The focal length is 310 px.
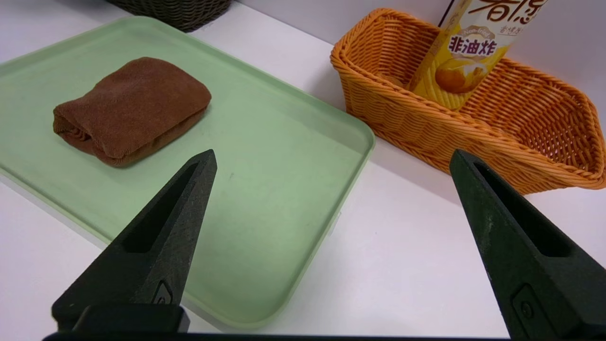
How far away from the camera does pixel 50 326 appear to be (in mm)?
203

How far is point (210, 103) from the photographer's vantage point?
0.362 m

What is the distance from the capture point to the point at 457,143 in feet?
1.044

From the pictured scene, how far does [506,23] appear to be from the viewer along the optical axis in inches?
10.71

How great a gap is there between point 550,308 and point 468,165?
51mm

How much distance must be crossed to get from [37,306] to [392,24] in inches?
18.80

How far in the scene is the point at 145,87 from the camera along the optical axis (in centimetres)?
28.2

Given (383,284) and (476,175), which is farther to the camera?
(383,284)

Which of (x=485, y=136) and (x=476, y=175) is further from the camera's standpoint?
(x=485, y=136)

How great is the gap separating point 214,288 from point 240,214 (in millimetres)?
68

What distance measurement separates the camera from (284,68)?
44.0cm

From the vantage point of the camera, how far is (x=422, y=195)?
13.28 inches

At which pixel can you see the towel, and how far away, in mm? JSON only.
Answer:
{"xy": [132, 106], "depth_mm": 265}

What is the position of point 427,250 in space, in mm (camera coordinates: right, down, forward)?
(118, 75, 295)

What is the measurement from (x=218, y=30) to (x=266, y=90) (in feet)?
0.534

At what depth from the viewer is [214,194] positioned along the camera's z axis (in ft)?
0.940

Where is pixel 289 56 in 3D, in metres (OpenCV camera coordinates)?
(-0.024, -0.175, 0.463)

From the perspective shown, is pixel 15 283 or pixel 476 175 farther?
pixel 15 283
